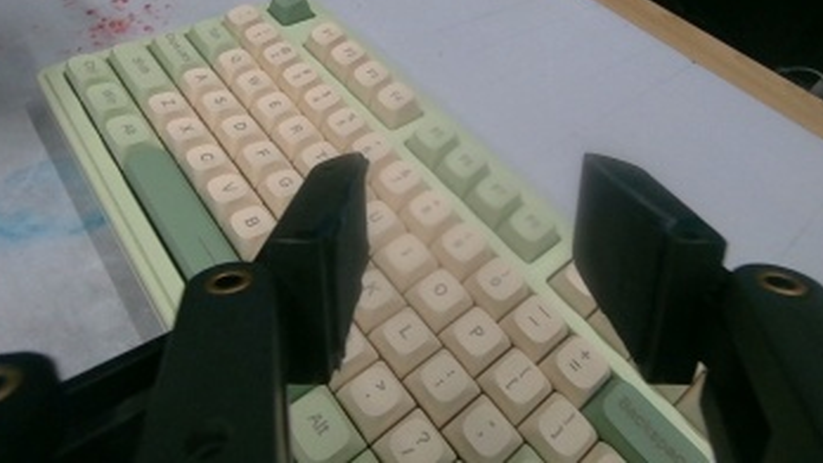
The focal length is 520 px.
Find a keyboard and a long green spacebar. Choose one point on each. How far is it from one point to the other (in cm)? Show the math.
Keyboard: pixel (485, 374), depth ≈ 16.3 cm
Long green spacebar: pixel (190, 232), depth ≈ 18.0 cm
Offset across the image ≈ 11.1 cm
Depth offset = 18.0 - 16.3 = 1.7 cm
Straight-line distance = √(offset across the image² + depth offset²) = √(11.1² + 1.7²) = 11.2 cm
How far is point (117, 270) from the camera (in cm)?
19.6
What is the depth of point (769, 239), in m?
0.267
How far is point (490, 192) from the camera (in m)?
0.204
